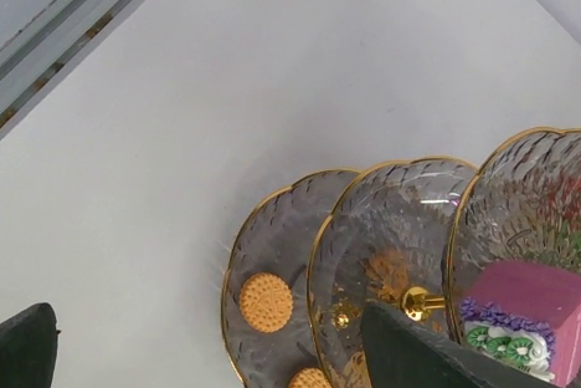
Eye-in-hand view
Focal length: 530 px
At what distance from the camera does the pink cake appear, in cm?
22.8 cm
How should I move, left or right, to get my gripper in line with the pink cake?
Right
